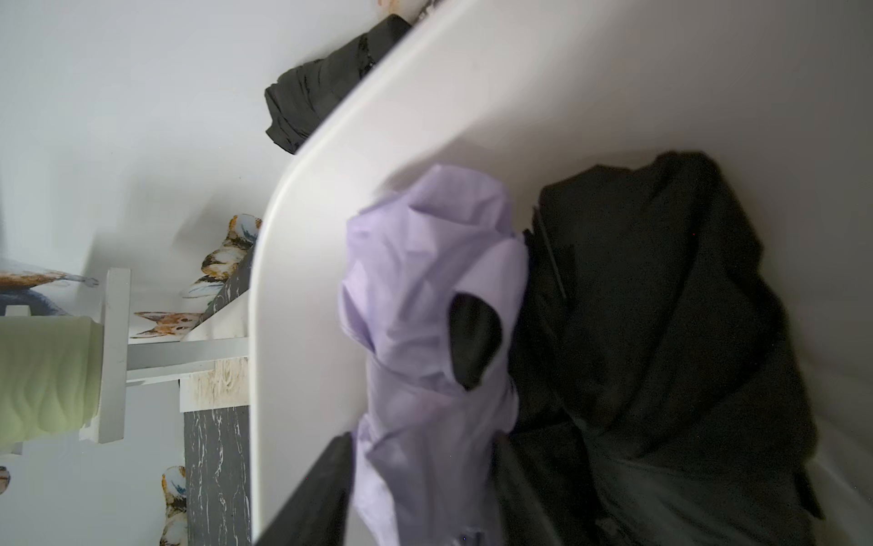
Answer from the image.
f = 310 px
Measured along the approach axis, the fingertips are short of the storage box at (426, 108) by 31 millimetres.
